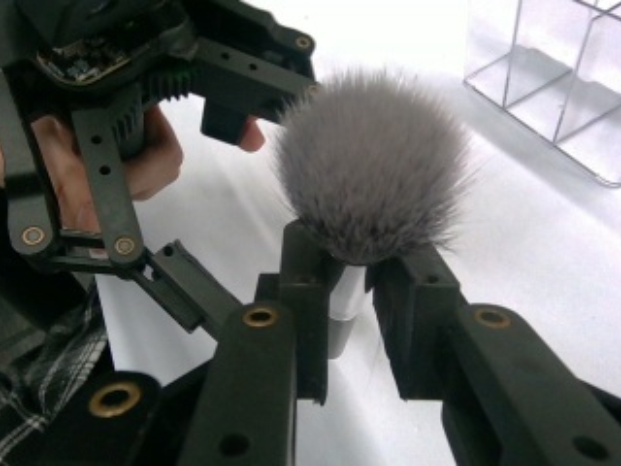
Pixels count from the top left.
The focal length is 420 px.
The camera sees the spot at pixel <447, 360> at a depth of 0.08 meters.
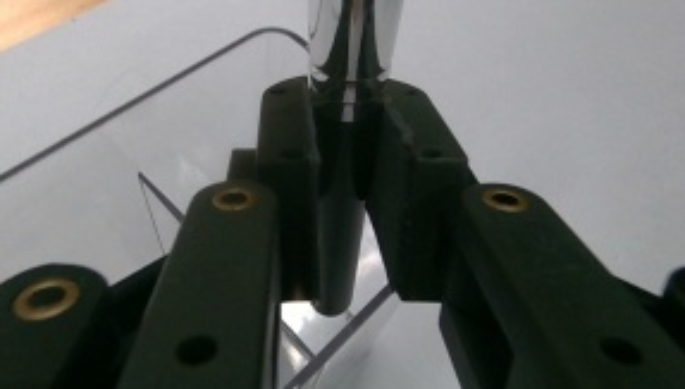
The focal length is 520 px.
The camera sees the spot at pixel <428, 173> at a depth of 0.09 meters.
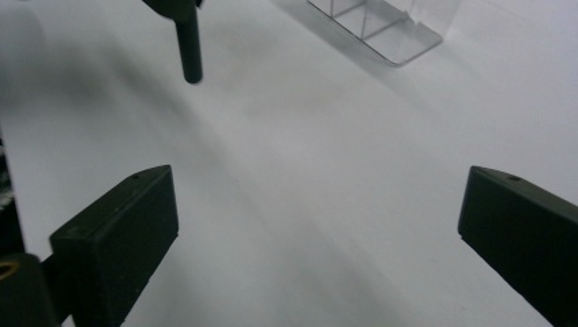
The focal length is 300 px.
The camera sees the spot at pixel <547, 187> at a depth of 0.18 meters.
